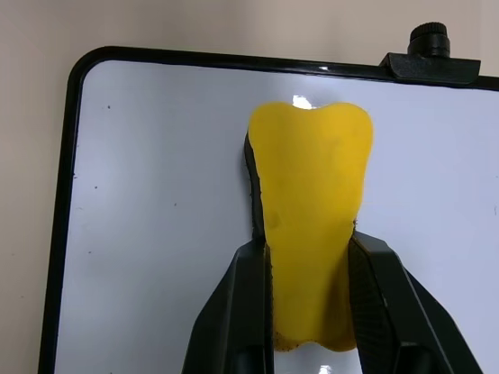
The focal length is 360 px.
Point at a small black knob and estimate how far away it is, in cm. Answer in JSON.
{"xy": [428, 38], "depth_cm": 11.1}
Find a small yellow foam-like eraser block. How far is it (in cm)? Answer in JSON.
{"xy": [310, 152], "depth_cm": 9.5}
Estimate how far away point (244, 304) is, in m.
0.069
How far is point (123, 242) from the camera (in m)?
0.101
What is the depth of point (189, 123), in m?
0.106
